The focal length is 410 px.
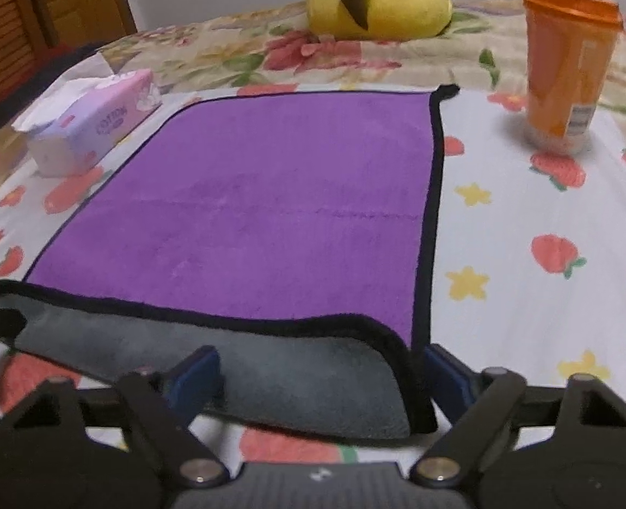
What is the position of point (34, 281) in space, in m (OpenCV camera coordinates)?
(-0.214, 0.020, 0.255)

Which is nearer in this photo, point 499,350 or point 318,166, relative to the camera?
point 499,350

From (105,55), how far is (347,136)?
758 mm

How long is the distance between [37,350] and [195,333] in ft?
0.383

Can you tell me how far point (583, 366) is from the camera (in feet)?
0.518

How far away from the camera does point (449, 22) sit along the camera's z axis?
1.951 ft

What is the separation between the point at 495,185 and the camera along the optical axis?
0.855 ft

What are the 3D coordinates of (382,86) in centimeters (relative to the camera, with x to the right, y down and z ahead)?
(7.2, -17.6, 39.4)

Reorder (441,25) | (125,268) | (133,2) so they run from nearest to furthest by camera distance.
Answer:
(125,268) < (441,25) < (133,2)

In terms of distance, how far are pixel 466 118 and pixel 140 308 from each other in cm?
30.4

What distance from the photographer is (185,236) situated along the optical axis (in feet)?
0.866

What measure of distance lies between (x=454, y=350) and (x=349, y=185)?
13.9 cm

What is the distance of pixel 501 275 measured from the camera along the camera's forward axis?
0.207 m

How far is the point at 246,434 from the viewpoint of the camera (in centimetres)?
16.6

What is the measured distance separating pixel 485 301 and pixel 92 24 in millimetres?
1918

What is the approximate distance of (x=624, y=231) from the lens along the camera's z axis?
211 mm

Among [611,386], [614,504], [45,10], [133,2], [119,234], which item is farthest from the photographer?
[133,2]

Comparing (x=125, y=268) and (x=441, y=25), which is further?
(x=441, y=25)

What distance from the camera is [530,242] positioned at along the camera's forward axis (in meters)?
0.220

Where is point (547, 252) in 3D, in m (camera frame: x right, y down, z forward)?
(0.139, -0.002, 0.211)

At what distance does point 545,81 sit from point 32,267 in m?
0.425

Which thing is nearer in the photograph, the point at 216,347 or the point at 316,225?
the point at 216,347

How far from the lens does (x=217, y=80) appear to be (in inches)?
21.84
